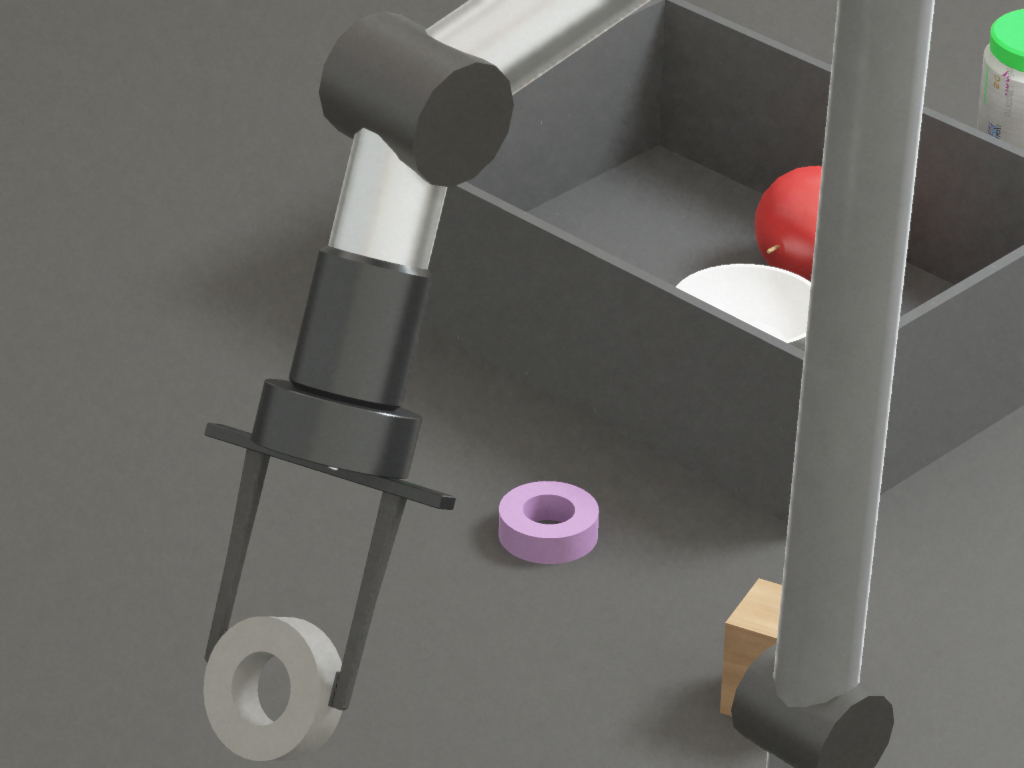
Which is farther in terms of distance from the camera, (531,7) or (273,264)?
(273,264)

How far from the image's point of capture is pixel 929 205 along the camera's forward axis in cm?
248.7

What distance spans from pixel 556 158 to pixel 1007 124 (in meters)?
0.313

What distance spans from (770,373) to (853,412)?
437 mm

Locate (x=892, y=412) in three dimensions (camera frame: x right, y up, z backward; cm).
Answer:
(23.3, -1.7, -226.2)

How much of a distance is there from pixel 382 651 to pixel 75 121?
67.6 centimetres

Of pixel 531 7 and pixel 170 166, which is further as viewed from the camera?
pixel 170 166

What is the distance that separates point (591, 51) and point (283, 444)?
1032mm

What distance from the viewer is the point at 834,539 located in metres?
1.825

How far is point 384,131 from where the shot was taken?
5.122 ft

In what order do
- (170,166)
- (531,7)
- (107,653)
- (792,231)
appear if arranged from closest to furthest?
(531,7), (107,653), (792,231), (170,166)

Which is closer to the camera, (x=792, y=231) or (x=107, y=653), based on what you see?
(x=107, y=653)

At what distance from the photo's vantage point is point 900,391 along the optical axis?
2.260m

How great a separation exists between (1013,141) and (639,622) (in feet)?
1.716

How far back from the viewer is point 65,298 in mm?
2470

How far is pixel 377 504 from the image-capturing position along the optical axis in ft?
7.458

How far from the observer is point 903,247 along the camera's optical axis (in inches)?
68.87

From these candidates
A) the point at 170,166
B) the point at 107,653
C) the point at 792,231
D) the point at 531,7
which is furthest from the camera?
the point at 170,166

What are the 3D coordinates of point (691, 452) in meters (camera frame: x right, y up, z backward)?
(0.112, -0.043, -2.303)

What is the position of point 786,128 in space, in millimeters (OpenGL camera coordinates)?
(190, 177, -2556)

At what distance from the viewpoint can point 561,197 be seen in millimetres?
2589

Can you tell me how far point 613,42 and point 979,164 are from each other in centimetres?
28.6

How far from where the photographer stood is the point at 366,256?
156.7 cm
